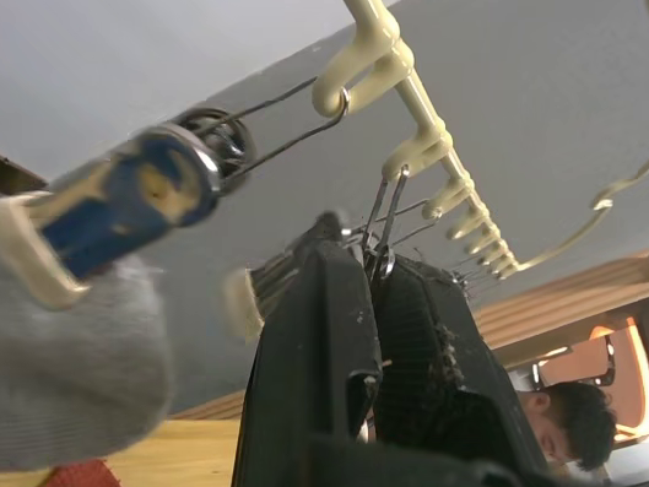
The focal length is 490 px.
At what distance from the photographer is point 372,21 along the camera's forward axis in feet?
0.331

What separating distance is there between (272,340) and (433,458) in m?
0.029

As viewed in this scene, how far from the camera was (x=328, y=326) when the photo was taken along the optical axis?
0.065 meters

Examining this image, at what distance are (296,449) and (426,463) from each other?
1.6 cm

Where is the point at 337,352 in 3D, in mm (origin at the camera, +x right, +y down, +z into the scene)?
(2, 14, 62)

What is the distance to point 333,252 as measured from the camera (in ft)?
0.268

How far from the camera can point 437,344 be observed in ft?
0.230

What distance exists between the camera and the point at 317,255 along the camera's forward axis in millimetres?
80

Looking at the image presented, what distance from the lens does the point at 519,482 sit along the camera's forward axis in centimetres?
5.1

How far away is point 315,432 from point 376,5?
8.7cm

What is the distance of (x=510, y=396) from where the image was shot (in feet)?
0.212

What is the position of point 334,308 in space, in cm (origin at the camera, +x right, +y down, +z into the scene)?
(0.1, 0.9, 6.8)

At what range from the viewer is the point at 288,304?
2.98 inches

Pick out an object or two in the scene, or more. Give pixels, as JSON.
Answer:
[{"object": "person", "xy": [571, 415]}]
